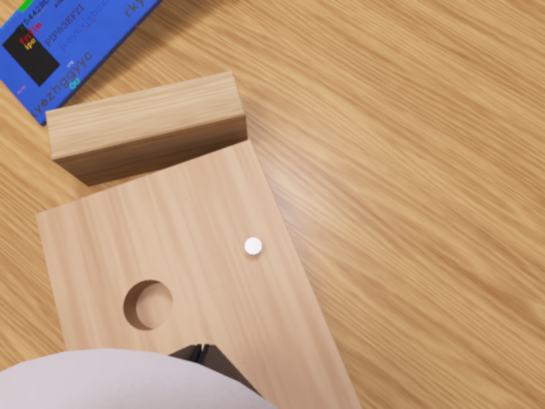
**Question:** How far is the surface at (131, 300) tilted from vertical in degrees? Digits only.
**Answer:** 0

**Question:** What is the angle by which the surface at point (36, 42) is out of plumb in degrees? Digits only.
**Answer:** 75

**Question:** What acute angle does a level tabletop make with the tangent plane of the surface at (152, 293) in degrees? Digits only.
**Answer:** 0

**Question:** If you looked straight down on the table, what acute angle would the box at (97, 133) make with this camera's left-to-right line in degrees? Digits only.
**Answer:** 15

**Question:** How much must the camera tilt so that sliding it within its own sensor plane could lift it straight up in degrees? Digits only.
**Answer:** 74

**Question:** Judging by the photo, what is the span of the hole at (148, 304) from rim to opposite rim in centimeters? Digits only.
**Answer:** 2

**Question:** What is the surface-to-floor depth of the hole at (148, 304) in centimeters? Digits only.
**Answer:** 2

